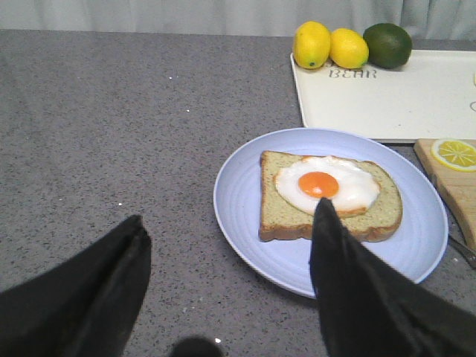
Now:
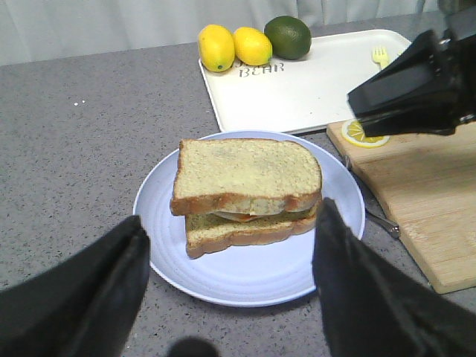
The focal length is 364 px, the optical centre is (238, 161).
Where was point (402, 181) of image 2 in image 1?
out of view
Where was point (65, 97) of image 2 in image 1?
[161, 69]
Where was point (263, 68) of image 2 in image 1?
[355, 72]
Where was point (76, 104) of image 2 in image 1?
[170, 78]
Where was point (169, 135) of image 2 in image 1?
[253, 122]
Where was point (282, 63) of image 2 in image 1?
[376, 70]
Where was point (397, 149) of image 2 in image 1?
out of view
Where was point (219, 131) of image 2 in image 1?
[302, 125]
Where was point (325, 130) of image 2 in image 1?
[412, 145]
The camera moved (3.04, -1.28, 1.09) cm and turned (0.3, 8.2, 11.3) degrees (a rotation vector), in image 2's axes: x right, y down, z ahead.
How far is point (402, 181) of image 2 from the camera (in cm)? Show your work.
Same point in image 1: out of view, so can't triangulate
Estimated depth: about 39.2 cm
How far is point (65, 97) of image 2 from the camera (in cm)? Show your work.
Same point in image 1: (161, 69)
Lens distortion: small
Without the rotation = (161, 69) rotated by (-0.3, -8.2, -11.3) degrees = (87, 90)
Parallax in x = 87 - 65 = 22 px
Pixels from centre = 87 - 238 = -151 px
Depth = (focal length * move right - pixels from centre * move ahead) / parallax = (364 * 3.04 - (-151) * 1.09) / 22 = (1106.56 - (-164.59)) / 22 = 1271.15 / 22 = 57.8 cm
